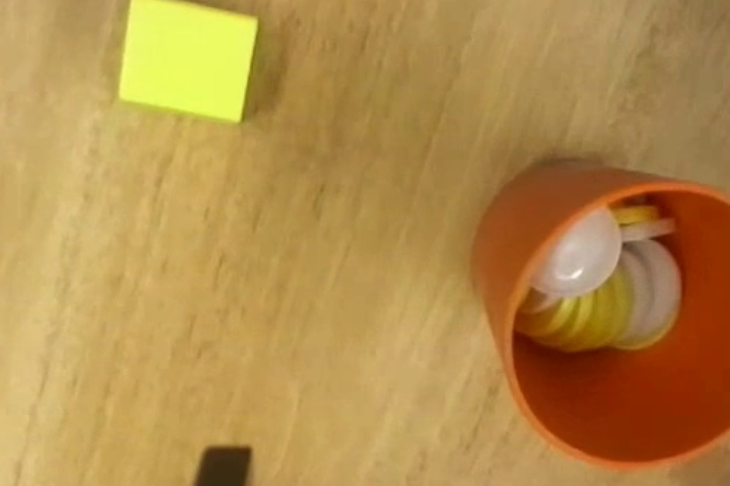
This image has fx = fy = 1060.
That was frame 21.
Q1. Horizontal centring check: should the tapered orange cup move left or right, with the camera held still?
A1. left

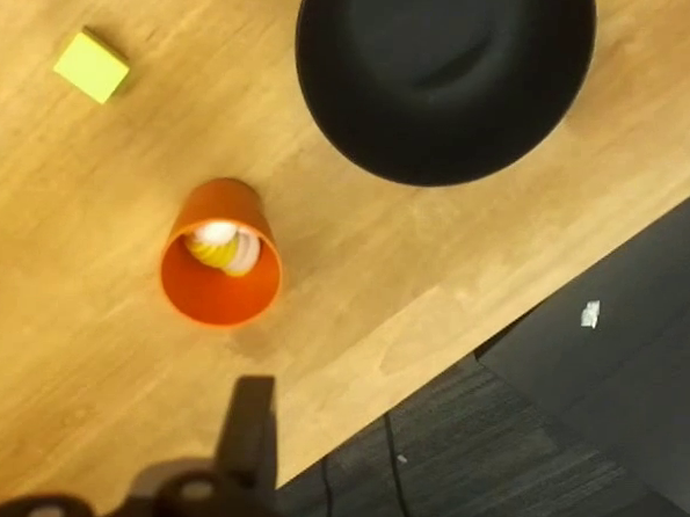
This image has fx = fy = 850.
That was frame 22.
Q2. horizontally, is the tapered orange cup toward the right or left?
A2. left

